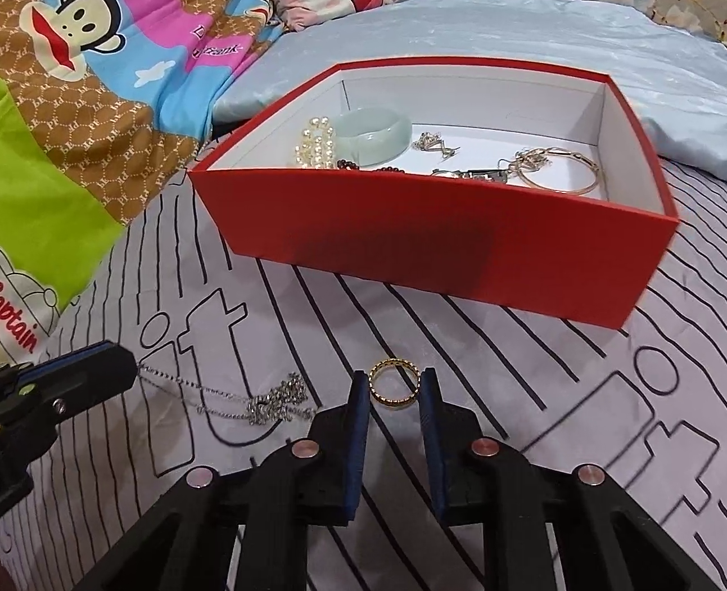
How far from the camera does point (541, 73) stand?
0.640 ft

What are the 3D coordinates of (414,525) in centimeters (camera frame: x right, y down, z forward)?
(1.6, 8.2, 10.4)

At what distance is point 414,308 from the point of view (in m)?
0.159

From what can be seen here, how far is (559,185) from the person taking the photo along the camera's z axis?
0.632 ft

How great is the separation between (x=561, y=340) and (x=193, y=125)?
44.9cm

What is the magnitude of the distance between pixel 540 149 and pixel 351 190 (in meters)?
0.176

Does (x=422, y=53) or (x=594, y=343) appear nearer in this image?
(x=594, y=343)

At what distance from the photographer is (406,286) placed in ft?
0.550

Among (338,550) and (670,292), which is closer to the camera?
(338,550)

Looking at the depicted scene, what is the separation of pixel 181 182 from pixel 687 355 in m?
0.424

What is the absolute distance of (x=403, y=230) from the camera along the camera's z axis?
0.137m

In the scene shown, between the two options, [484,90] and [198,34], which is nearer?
[484,90]

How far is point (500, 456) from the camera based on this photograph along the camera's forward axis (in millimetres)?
71

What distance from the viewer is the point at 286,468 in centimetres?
7.2

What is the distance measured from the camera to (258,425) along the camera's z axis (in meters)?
0.141

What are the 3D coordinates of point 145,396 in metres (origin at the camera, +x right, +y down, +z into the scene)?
(-0.123, 0.055, 0.162)
